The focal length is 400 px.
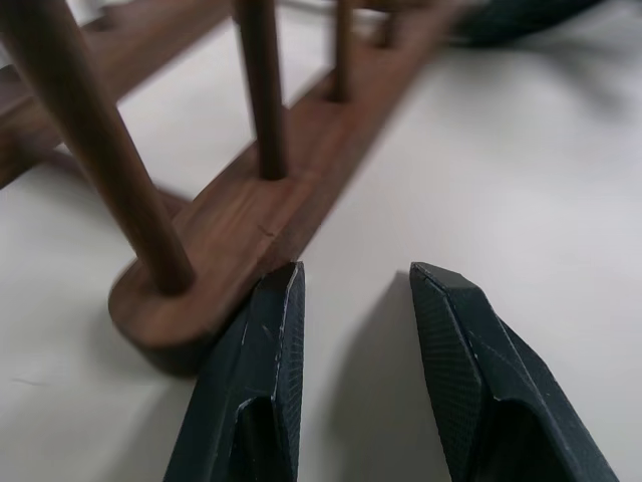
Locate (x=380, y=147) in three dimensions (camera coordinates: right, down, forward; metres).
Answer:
(0.022, -0.035, 0.146)

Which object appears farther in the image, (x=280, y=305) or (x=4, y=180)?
(x=4, y=180)

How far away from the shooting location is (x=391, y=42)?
139mm

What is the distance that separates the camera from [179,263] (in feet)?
0.271

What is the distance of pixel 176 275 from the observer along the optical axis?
0.083m

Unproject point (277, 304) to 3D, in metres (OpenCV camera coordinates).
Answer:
(-0.008, 0.011, 0.072)

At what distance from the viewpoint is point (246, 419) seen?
0.058m

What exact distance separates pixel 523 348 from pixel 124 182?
0.072 metres

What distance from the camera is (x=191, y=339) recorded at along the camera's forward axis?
0.259 ft

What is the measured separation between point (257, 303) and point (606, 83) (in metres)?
0.183

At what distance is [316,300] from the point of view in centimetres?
10.6

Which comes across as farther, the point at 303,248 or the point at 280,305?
the point at 303,248

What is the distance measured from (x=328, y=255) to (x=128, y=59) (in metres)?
0.111

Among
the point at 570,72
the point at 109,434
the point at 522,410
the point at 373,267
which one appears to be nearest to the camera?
the point at 522,410

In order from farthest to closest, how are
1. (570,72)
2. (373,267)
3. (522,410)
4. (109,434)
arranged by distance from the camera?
(570,72) → (373,267) → (109,434) → (522,410)

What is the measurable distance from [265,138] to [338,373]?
0.190ft

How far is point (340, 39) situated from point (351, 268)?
0.064 m

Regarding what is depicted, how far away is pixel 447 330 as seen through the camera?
0.071 m

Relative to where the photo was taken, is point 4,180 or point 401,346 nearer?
point 401,346

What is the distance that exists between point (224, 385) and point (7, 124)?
13.3 centimetres

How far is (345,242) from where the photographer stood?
0.391 feet

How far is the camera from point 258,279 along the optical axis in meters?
0.092

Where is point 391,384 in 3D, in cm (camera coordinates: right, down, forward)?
(1.7, 3.3, 9.2)
